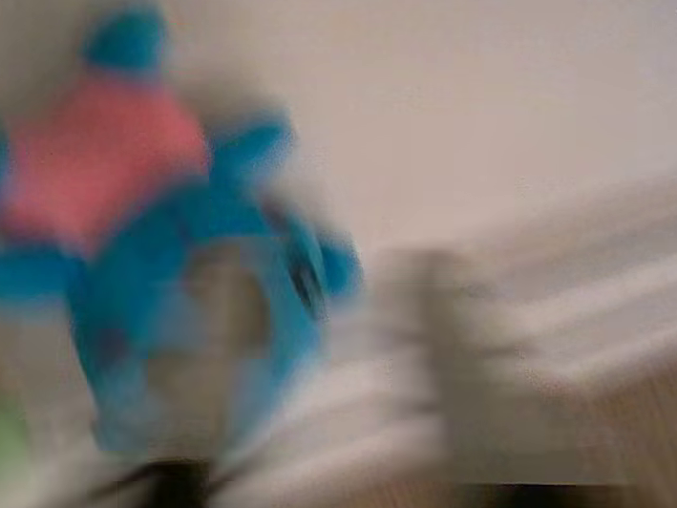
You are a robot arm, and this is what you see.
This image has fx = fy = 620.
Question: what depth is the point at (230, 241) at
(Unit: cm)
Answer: 24.8 cm

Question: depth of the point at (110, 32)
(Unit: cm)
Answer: 26.6 cm

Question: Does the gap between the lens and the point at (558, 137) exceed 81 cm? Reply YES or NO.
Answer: NO

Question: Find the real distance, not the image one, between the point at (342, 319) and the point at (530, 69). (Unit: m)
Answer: 0.210 m

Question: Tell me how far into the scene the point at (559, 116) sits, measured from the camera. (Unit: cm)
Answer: 43.3 cm

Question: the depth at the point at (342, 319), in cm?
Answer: 36.5 cm

